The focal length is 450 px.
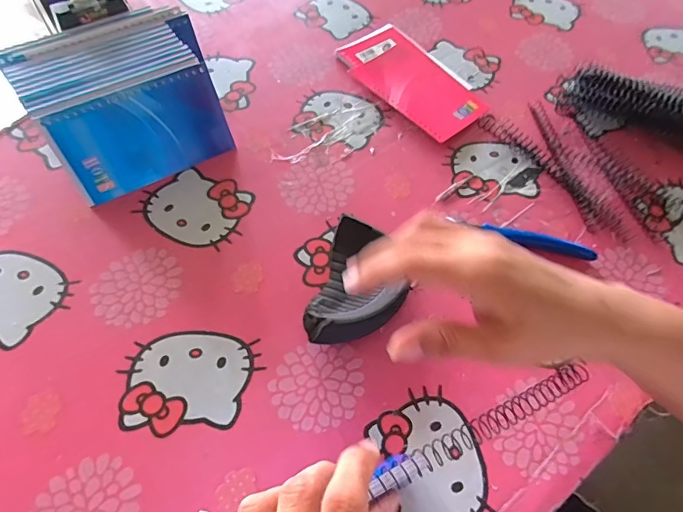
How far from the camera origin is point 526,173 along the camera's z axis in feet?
1.395

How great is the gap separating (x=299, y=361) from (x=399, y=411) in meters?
0.079

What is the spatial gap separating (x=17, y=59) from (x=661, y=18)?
2.268 ft

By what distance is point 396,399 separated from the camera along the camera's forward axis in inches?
12.75

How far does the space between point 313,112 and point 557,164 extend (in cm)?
24.0

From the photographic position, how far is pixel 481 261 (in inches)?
8.88

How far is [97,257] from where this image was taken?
0.368 m

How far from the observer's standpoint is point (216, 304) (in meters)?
0.351

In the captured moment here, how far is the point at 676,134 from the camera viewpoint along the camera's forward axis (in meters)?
0.431

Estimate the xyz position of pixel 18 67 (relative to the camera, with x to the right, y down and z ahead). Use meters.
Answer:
(-0.256, -0.150, 0.361)

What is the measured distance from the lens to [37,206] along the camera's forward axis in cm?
38.9

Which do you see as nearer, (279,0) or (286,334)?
(286,334)

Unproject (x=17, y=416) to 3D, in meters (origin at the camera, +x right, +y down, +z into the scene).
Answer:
(-0.214, 0.106, 0.307)

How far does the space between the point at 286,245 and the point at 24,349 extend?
202 mm

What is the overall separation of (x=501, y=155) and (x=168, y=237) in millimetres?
314

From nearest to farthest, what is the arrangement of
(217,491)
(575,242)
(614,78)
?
(217,491), (575,242), (614,78)

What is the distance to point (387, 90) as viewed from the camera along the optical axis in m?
0.459

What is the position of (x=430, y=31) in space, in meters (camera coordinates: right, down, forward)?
(0.104, -0.261, 0.521)

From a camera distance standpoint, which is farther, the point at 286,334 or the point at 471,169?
the point at 471,169

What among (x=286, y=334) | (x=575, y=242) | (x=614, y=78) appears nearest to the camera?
(x=286, y=334)

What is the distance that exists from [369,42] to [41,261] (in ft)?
1.262

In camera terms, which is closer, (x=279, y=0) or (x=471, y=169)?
(x=471, y=169)

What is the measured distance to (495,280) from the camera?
225 mm
